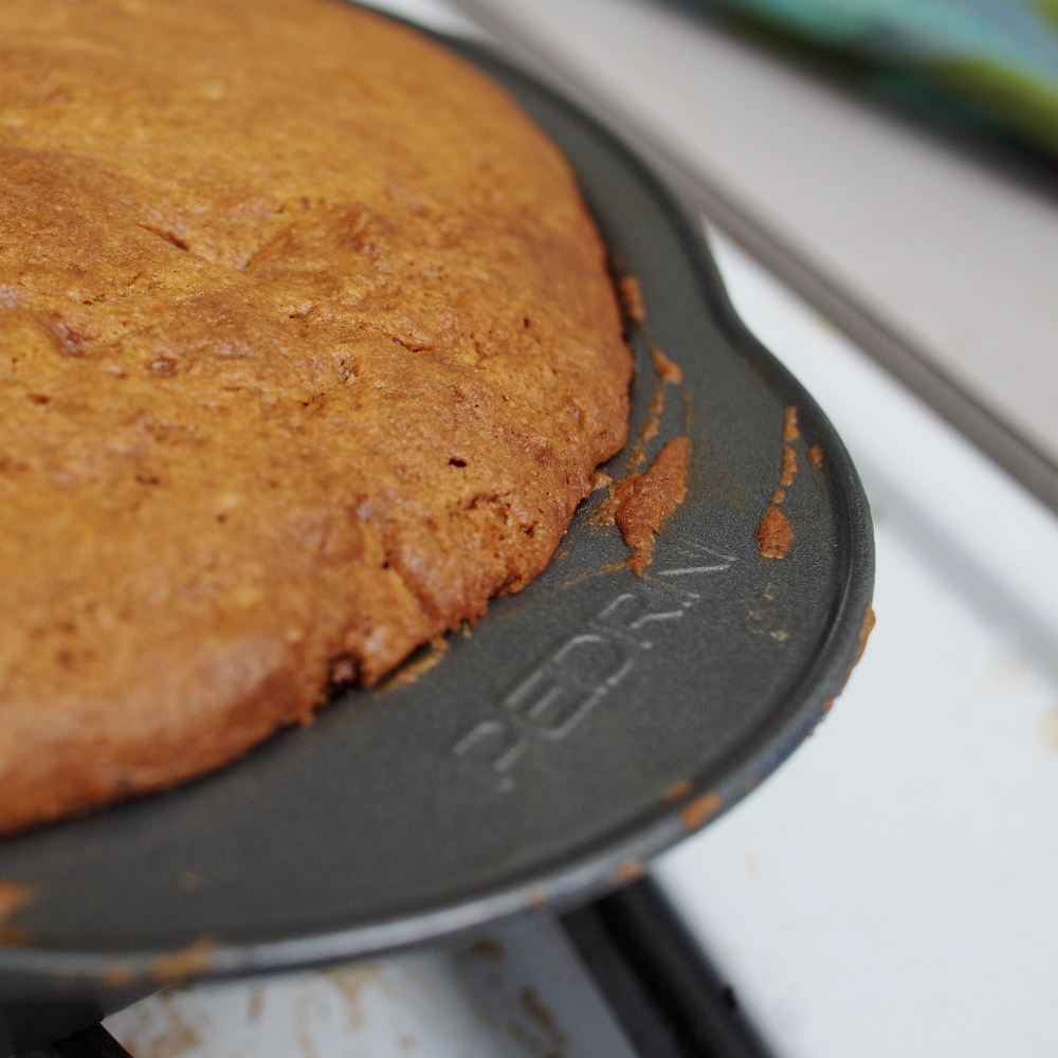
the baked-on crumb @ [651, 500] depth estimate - 196 mm.
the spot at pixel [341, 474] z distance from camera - 179 mm.
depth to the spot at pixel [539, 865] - 154 mm.
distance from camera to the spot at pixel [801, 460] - 204 mm.
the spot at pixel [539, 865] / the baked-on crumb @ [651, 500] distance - 58 mm.
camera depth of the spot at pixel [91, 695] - 158 mm.
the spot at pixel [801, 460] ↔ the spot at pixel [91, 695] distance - 98 mm.
